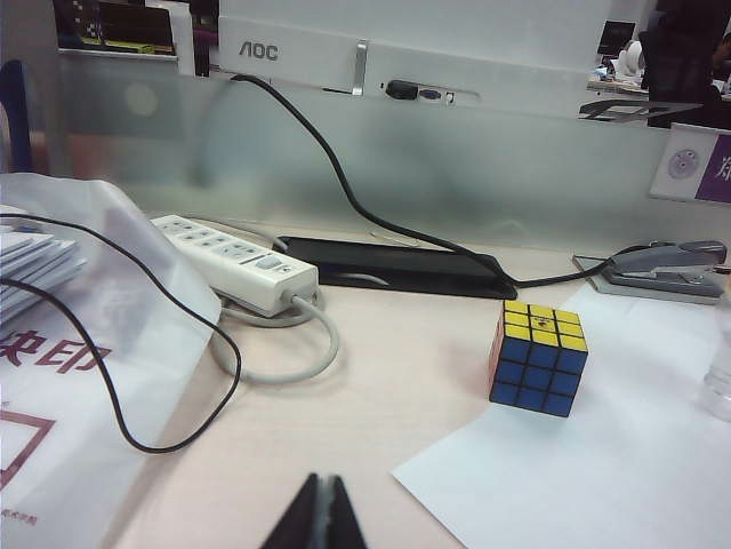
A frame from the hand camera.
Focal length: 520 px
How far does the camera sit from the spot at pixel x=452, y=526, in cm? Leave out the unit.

28.2

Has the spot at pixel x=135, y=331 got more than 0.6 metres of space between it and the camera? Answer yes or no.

No

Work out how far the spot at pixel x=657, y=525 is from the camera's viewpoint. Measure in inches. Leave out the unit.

11.7

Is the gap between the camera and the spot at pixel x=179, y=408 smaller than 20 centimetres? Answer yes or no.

No

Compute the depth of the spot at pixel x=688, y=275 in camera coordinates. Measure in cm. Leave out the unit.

59.3

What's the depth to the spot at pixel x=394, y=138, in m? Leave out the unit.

0.601

